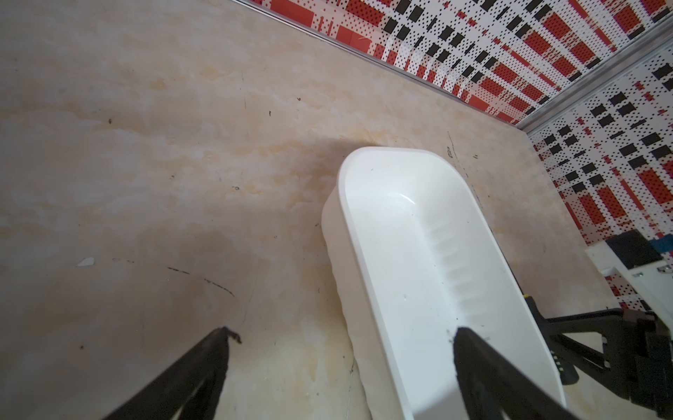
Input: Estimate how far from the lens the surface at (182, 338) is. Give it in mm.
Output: 146 millimetres
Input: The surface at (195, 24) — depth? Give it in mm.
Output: 258 millimetres
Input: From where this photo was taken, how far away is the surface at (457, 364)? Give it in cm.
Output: 9.2 centimetres
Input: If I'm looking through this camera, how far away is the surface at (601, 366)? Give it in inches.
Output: 9.7 inches
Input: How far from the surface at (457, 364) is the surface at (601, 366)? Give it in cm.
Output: 29.4 centimetres
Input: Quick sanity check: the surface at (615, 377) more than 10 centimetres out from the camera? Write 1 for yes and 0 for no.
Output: 1
